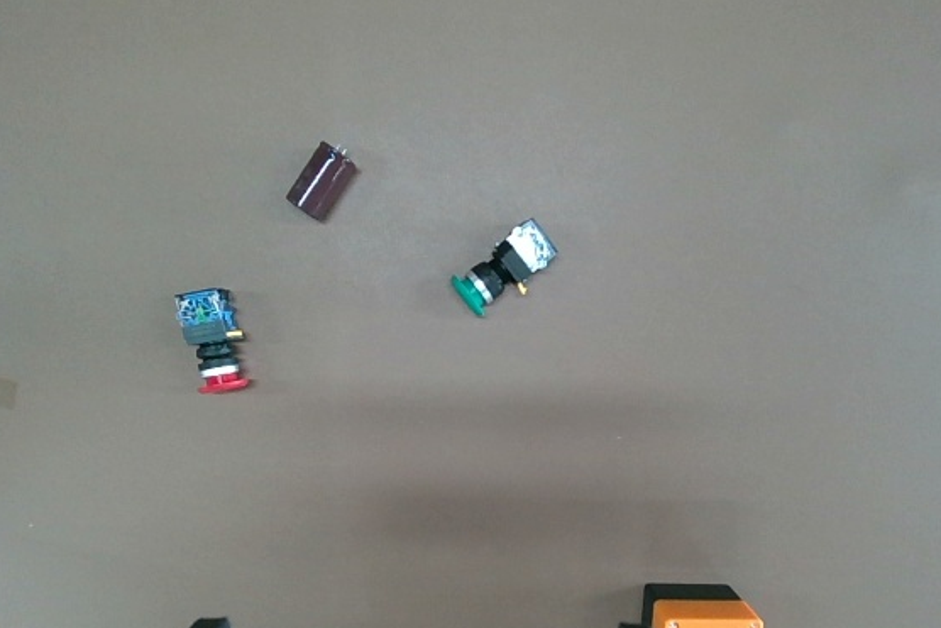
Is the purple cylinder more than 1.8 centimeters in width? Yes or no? Yes
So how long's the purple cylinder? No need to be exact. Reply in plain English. Somewhere around 5 centimeters.
